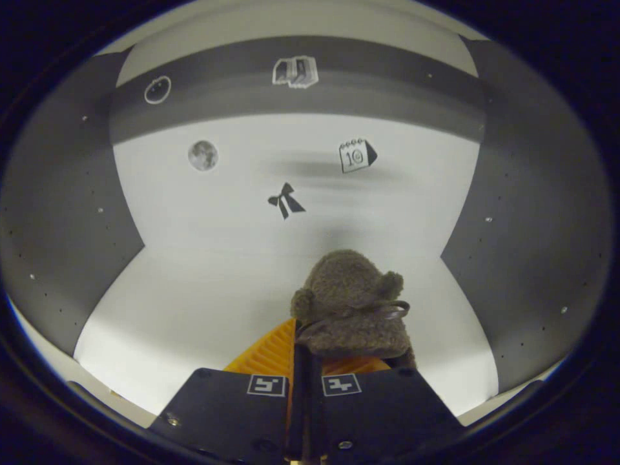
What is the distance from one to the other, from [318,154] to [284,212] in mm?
87

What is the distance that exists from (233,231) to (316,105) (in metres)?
0.202

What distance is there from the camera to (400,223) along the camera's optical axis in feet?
0.828

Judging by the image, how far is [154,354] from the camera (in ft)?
0.421

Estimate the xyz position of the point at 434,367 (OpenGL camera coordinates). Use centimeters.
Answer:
(12.8, -15.2, -13.5)

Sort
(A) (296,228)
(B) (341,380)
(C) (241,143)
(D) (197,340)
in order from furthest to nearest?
(A) (296,228)
(C) (241,143)
(D) (197,340)
(B) (341,380)

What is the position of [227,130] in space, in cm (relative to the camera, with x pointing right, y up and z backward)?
(-8.7, 12.6, -18.5)

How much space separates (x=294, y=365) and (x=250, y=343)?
108 mm

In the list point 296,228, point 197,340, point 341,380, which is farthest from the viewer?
point 296,228

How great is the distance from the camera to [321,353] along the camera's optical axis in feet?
0.310

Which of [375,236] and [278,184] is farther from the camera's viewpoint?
[375,236]

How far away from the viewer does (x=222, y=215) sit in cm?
24.8

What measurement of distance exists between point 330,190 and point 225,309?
0.194 meters

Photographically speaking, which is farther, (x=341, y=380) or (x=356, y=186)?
(x=356, y=186)

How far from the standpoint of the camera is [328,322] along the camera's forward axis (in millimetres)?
111

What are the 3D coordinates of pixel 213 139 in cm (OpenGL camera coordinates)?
(-10.6, 11.8, -19.0)

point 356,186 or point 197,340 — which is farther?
point 356,186

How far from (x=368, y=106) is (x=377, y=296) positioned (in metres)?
0.201

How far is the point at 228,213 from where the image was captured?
0.809 feet

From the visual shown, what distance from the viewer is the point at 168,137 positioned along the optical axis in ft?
0.589

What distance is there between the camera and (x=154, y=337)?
148 millimetres

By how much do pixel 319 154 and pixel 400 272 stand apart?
0.676 feet

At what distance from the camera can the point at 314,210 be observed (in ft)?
0.803
